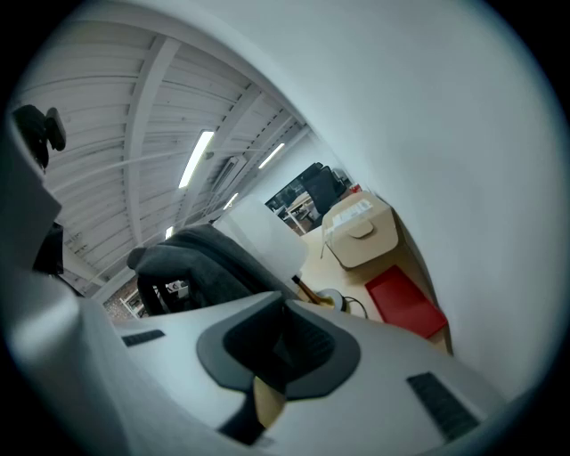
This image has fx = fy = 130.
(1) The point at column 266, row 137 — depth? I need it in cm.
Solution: 363.5 cm
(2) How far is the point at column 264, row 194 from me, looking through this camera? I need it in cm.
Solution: 498.8 cm
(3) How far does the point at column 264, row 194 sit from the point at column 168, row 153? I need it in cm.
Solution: 359.3 cm
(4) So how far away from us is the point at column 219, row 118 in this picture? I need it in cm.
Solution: 204.1 cm
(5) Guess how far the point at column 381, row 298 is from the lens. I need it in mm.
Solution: 265 mm
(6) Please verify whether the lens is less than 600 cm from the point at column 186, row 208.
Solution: Yes
